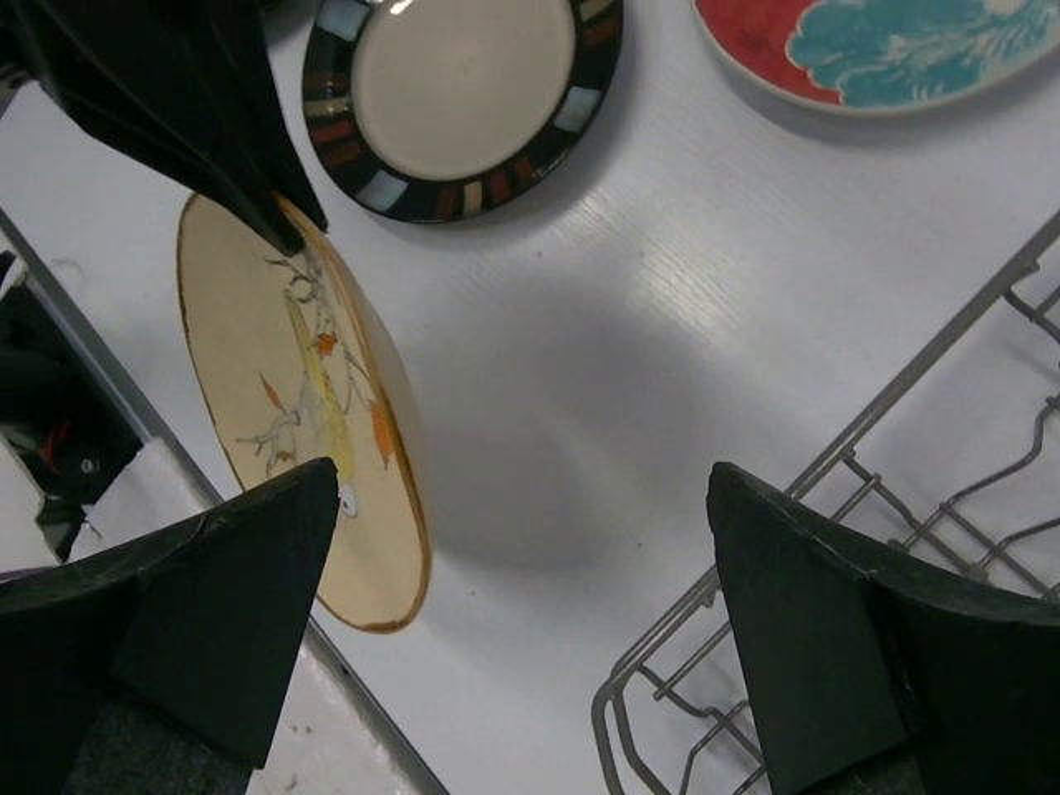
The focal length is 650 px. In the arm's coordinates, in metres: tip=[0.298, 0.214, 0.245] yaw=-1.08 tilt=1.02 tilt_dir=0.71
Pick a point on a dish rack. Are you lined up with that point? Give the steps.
Dish rack: at (722, 721)
Spot straight below the gripper: (671, 469)
Error right in the picture ≈ 0.026 m
Error up in the picture ≈ -0.133 m
Picture right, in the arm's axes = (cos(yaw), sin(yaw)) = (cos(-1.08), sin(-1.08)) = (0.471, -0.882)
Picture up, in the arm's axes = (-sin(yaw), cos(yaw)) = (0.882, 0.471)
Move = error right × picture right + error up × picture up = 0.026 × (0.471, -0.882) + (-0.133) × (0.882, 0.471) = (-0.105, -0.086) m
Target = tip + move = (0.298, 0.214) + (-0.105, -0.086) = (0.193, 0.128) m
Length of the move = √((-0.105)² + (-0.086)²) = 0.136 m
Lined up (within 0.02 m)? 0.136 ≥ 0.02, so no
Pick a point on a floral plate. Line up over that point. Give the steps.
Floral plate: at (858, 57)
Spot straight below the gripper: (671, 469)
Error right in the picture ≈ 0.105 m
Error up in the picture ≈ 0.216 m
Picture right, in the arm's axes = (cos(yaw), sin(yaw)) = (cos(-1.08), sin(-1.08)) = (0.471, -0.882)
Picture up, in the arm's axes = (-sin(yaw), cos(yaw)) = (0.882, 0.471)
Move = error right × picture right + error up × picture up = 0.105 × (0.471, -0.882) + 0.216 × (0.882, 0.471) = (0.240, 0.009) m
Target = tip + move = (0.298, 0.214) + (0.240, 0.009) = (0.538, 0.223) m
Length of the move = √(0.240² + 0.009²) = 0.240 m
Lined up already (within 0.02 m)? 0.240 ≥ 0.02, so no
